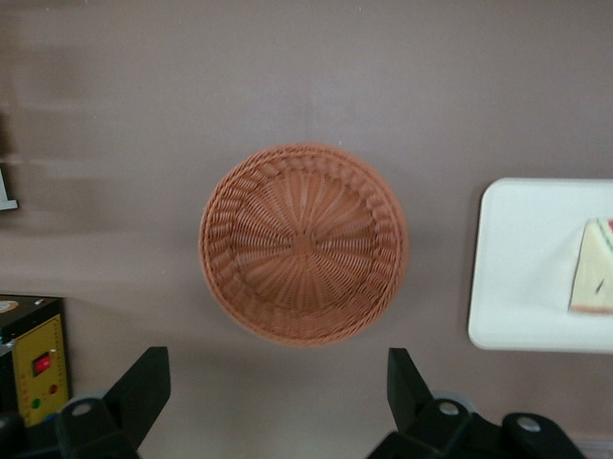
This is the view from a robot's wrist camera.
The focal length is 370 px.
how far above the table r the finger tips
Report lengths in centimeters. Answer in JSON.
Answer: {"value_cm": 40.8}
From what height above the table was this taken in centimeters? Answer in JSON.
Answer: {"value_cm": 55.8}
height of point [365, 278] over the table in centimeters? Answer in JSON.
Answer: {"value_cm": 1.7}
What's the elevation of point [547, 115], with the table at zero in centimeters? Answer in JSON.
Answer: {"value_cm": 0.0}
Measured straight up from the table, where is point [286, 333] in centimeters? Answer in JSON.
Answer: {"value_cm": 4.5}
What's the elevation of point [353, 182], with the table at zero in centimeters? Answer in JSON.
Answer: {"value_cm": 2.7}
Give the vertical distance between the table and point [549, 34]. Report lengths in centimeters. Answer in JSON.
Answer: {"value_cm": 0.0}
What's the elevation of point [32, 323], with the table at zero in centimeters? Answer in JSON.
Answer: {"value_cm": 7.1}
